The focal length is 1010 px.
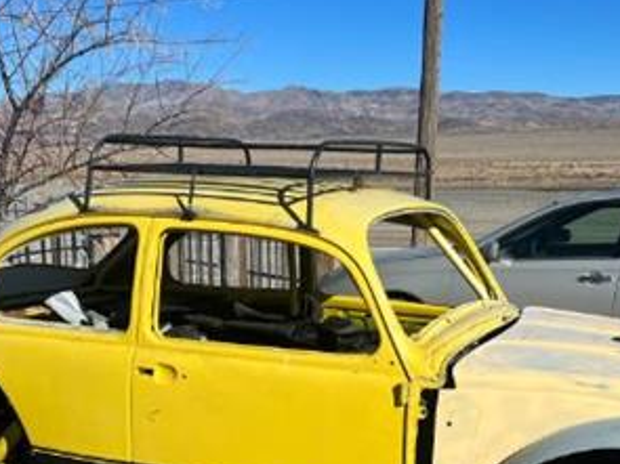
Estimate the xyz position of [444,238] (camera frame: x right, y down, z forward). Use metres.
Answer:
(0.63, 0.03, 4.74)

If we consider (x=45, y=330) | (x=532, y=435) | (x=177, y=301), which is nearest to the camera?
(x=532, y=435)

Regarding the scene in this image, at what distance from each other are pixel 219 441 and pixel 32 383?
855 millimetres

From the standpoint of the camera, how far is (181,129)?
29.8ft

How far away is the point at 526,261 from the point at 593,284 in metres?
0.54

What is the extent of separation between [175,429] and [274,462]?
41cm

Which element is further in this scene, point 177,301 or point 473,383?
point 177,301

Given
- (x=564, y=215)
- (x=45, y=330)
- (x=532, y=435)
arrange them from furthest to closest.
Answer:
(x=564, y=215), (x=45, y=330), (x=532, y=435)

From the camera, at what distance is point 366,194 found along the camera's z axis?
169 inches

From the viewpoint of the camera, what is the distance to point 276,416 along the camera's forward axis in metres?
3.50

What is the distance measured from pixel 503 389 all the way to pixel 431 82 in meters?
6.95

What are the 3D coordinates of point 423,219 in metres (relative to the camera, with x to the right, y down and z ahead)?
(0.52, -0.05, 4.61)

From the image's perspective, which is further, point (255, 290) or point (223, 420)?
point (255, 290)

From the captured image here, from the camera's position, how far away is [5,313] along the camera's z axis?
449cm

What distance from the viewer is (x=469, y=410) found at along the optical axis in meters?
3.29

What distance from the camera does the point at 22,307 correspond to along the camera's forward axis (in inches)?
181

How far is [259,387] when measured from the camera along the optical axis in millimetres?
3526

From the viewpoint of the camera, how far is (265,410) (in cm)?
352

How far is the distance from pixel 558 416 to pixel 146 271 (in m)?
1.60

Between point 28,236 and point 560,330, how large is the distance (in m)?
2.20

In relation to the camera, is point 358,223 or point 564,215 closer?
point 358,223

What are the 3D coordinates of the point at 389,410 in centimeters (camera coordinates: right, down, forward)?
(27, 60, 336)

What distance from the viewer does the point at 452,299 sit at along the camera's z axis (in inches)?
279
